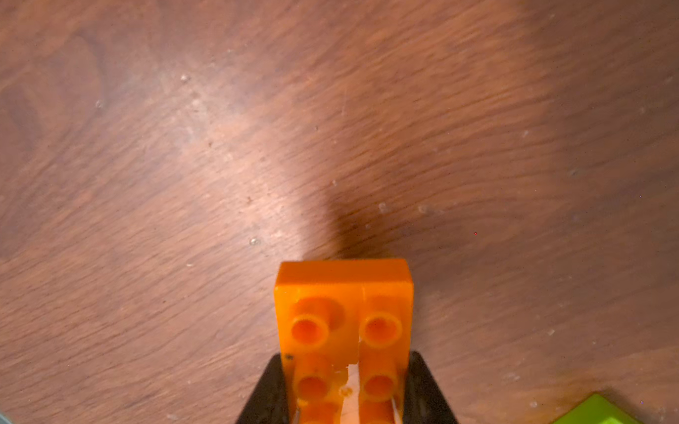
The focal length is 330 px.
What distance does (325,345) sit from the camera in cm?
8.5

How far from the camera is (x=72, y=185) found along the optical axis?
0.107m

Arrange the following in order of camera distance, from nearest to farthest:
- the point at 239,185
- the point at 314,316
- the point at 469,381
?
the point at 314,316, the point at 239,185, the point at 469,381

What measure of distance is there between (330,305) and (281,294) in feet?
0.039

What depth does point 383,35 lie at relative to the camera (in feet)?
0.273

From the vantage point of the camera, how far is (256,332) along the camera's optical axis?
12.7 cm

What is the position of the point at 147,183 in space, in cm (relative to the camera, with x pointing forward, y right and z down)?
(10.5, -5.9, -0.9)

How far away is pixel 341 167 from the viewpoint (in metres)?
0.099

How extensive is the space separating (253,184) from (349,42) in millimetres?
47

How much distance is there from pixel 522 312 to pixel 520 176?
4.7 centimetres

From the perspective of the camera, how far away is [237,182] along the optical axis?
0.336 ft

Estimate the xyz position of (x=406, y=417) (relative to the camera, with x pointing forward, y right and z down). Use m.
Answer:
(0.091, 0.018, 0.050)

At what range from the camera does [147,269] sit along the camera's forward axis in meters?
0.119

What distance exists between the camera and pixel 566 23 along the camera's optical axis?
3.10 inches

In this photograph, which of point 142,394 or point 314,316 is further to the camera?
point 142,394

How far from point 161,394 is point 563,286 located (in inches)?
6.21

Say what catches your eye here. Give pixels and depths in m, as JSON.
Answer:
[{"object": "long orange lego brick", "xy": [344, 305], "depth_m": 0.081}]

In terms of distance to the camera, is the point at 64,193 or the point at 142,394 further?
the point at 142,394
